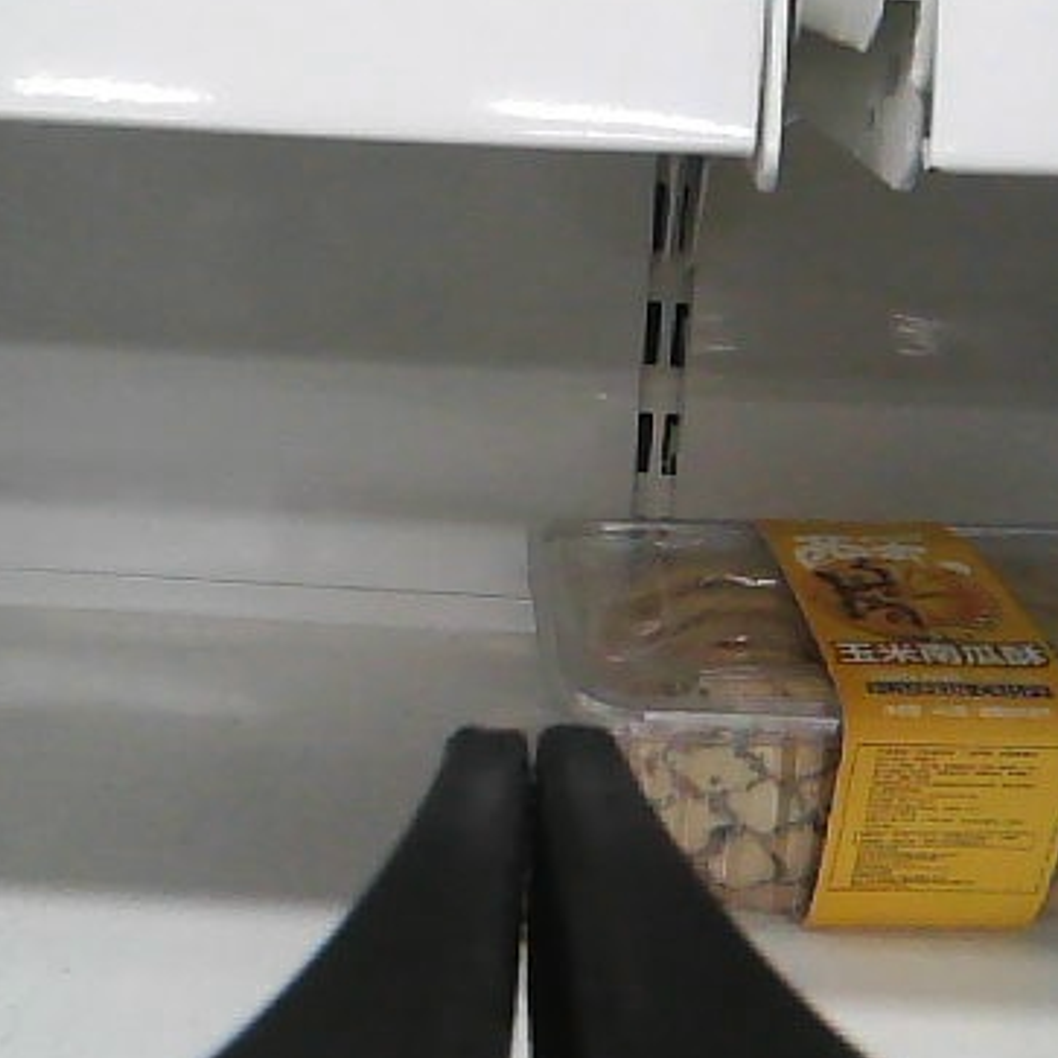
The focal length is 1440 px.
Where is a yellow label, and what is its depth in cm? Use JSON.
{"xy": [966, 724], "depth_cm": 41.6}
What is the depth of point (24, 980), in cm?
43.6
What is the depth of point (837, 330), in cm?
59.8
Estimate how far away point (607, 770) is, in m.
0.11
